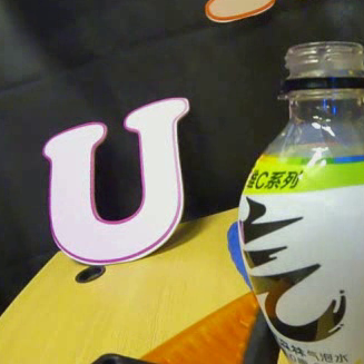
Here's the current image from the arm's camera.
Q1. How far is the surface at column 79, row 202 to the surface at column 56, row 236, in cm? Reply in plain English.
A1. The actual distance between the surface at column 79, row 202 and the surface at column 56, row 236 is close to 8.0 centimeters.

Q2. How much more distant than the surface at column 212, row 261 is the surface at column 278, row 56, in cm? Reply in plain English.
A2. The depth offset of the surface at column 278, row 56 relative to the surface at column 212, row 261 is 10.8 centimeters.

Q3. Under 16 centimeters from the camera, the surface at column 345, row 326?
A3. yep

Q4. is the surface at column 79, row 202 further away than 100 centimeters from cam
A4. nope

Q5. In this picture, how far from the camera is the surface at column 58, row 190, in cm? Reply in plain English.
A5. The estimated depth of the surface at column 58, row 190 from the camera is 60.0 centimeters.

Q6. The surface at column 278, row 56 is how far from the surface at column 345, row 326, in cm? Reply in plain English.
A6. The actual distance between the surface at column 345, row 326 and the surface at column 278, row 56 is close to 55.9 centimeters.

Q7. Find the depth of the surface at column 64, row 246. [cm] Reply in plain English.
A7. The camera is separated from the surface at column 64, row 246 by 56.4 centimeters.

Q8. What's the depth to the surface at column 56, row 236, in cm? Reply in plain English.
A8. In camera coordinates, the surface at column 56, row 236 has a depth of 57.5 centimeters.

